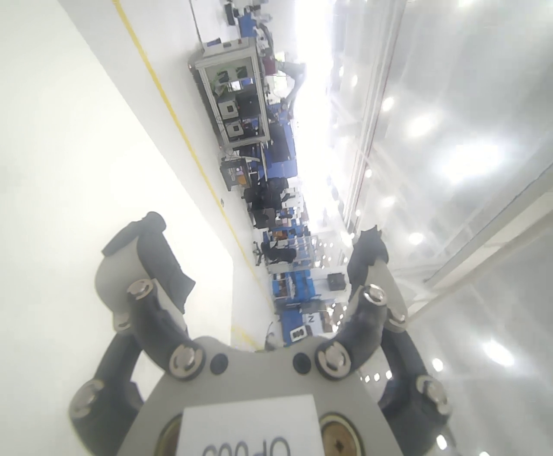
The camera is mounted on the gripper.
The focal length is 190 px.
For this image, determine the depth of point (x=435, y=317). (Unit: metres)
Relative to the camera, point (x=435, y=317) sits at a depth of 5.683 m.
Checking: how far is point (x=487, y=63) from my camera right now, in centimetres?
In camera coordinates, point (x=487, y=63) has a depth of 345.4 cm.
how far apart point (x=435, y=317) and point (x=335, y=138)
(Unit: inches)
distance from point (x=435, y=317) to point (x=335, y=138) is roughly 256.6 in
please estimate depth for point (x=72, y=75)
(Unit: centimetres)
The distance from the camera to point (x=72, y=75) is 30.3 cm.
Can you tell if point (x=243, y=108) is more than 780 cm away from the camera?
no
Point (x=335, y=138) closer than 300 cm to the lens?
no
